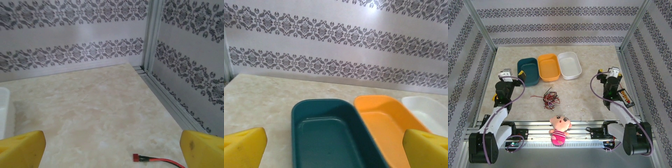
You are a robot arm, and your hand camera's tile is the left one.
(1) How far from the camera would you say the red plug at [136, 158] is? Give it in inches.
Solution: About 10.3 inches.
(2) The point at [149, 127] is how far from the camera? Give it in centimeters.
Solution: About 32.2 centimeters.
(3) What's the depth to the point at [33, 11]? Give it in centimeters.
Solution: About 39.2 centimeters.
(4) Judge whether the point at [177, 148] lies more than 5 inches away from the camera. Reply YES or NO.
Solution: YES.
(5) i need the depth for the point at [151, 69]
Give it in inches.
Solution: About 22.7 inches.
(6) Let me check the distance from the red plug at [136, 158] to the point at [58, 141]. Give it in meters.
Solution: About 0.169 meters.
